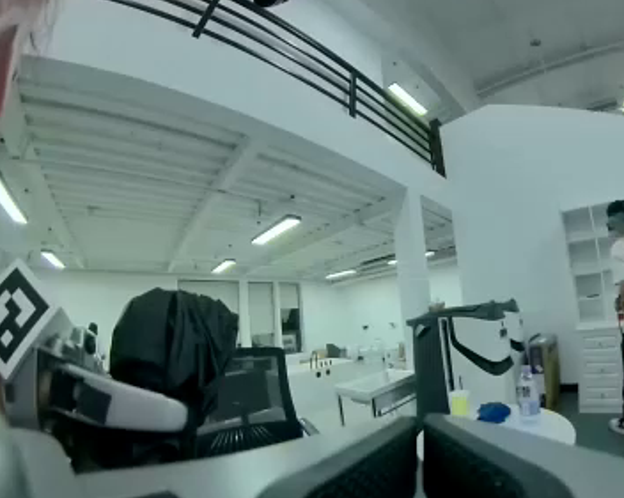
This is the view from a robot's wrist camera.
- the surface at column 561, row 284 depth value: 182 cm
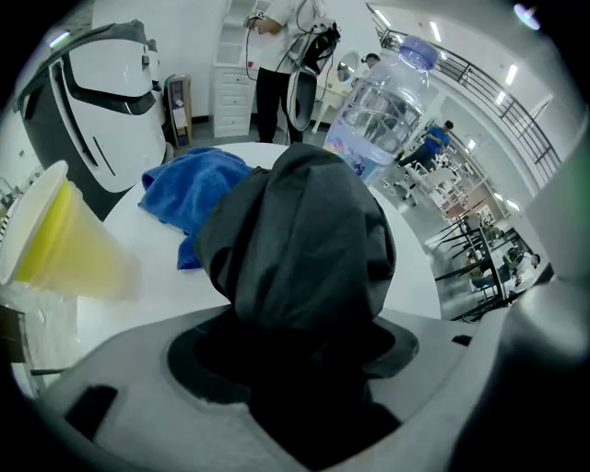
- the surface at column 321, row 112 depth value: 168 cm
